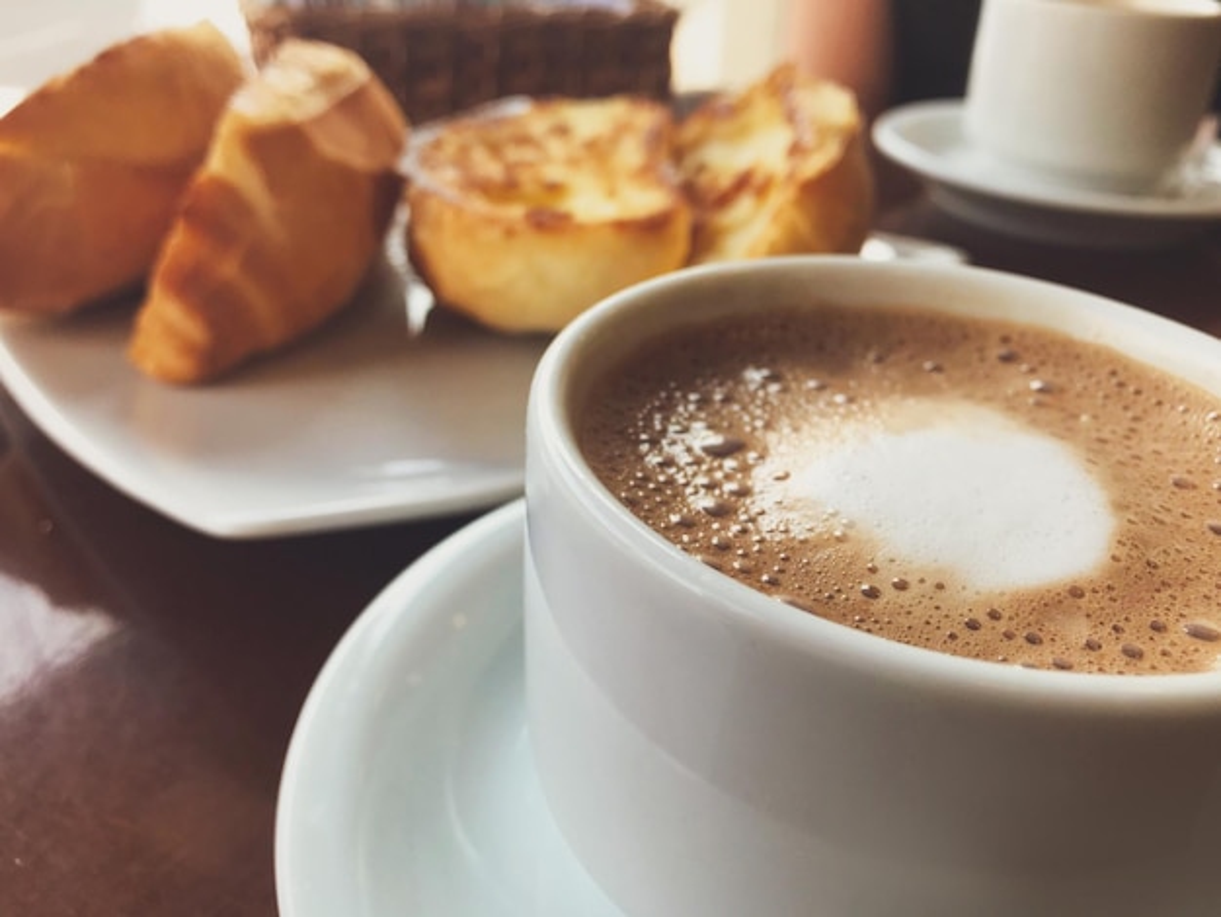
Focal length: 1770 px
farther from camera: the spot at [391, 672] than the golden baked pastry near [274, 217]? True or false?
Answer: False.
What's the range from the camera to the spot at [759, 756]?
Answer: 25.9 cm.
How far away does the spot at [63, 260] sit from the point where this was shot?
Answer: 45.8 cm.
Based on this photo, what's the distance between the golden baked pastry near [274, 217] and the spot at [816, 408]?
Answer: 18.9 cm.
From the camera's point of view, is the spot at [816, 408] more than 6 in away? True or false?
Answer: True.
